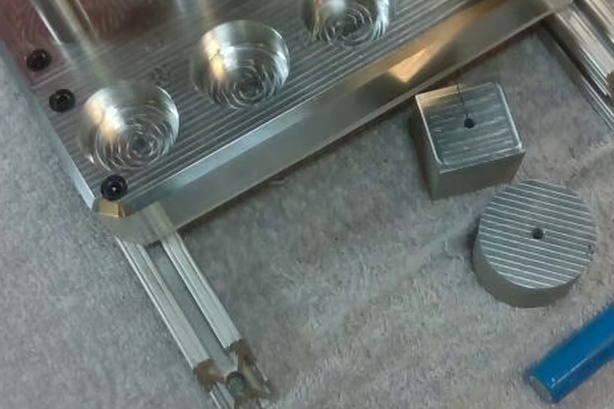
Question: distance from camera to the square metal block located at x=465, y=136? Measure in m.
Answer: 0.355 m.

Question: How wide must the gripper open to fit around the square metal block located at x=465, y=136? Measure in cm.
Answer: 4.5 cm.

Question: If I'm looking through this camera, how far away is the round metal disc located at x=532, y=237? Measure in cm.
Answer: 34.3 cm.

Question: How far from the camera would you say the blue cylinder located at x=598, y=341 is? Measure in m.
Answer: 0.342 m.

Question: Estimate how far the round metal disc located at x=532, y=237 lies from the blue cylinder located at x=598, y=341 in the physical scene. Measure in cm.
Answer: 5.2 cm.

